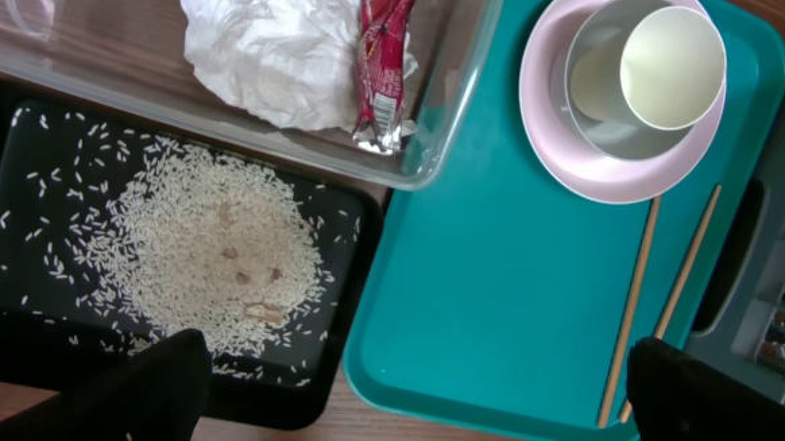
Which border of the image, right or left, is nearer to the cup?
Right.

Which side edge of the image, left or right, would the cup reach if pushed sideways along the longest route out?
Left.

